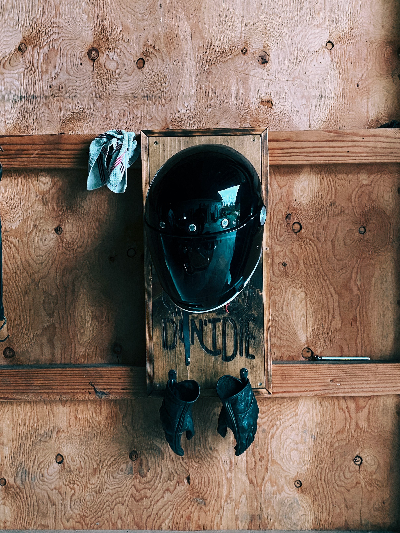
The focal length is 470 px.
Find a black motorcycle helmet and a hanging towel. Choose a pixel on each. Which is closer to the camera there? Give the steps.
Black motorcycle helmet: at (205, 226), depth ~ 72.1 cm
Hanging towel: at (111, 160), depth ~ 88.6 cm
Depths: 72.1 < 88.6
Closer: black motorcycle helmet
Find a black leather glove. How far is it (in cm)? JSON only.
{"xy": [238, 410], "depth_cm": 86.2}
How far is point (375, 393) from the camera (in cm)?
95.2
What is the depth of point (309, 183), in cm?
95.5
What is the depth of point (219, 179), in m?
0.736
